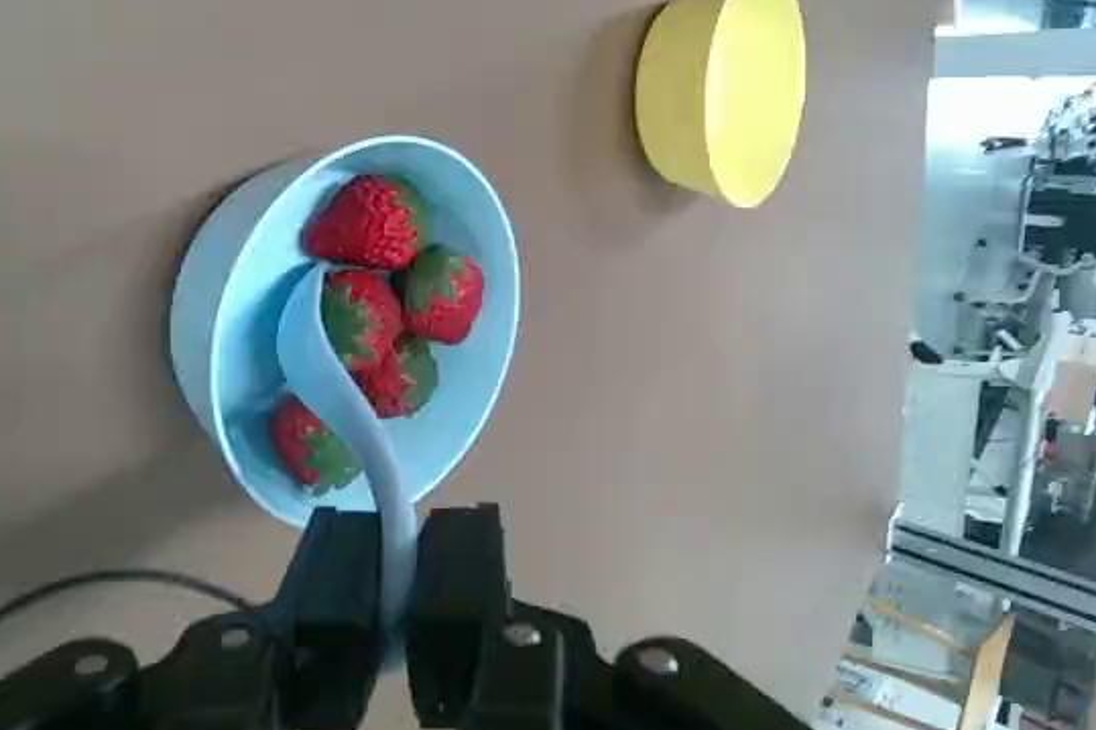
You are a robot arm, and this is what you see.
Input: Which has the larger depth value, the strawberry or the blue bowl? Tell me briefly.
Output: The strawberry, I'd say.
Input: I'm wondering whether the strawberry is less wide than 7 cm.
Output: yes
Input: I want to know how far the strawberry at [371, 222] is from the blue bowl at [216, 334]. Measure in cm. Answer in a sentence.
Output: The distance is about 6.6 cm.
